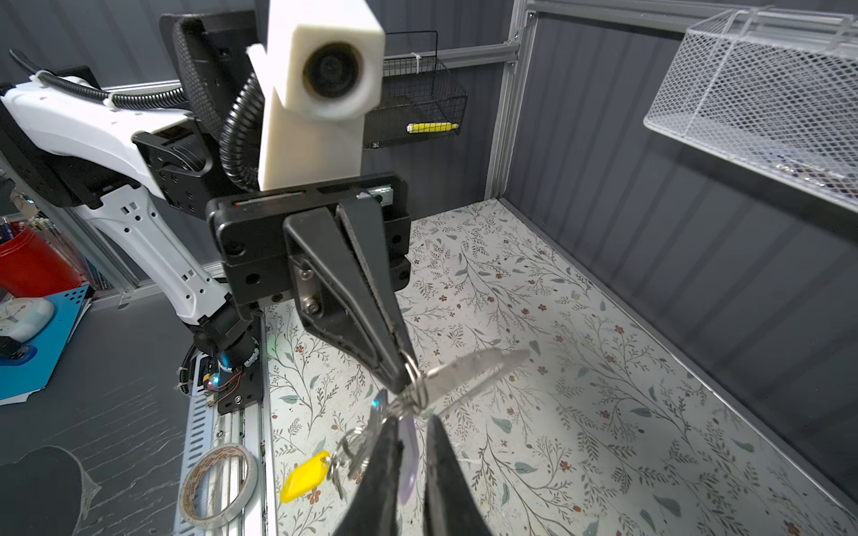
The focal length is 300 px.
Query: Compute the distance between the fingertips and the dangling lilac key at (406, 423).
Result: Around 0.2 inches.
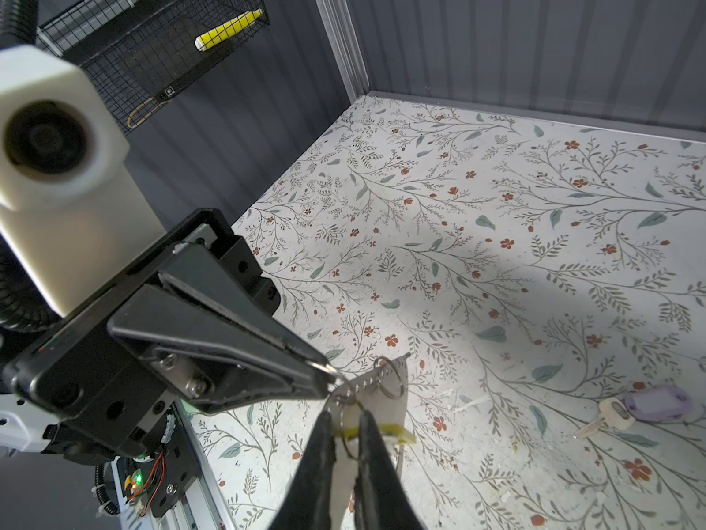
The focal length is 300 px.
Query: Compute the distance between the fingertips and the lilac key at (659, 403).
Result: Around 13.2 inches.
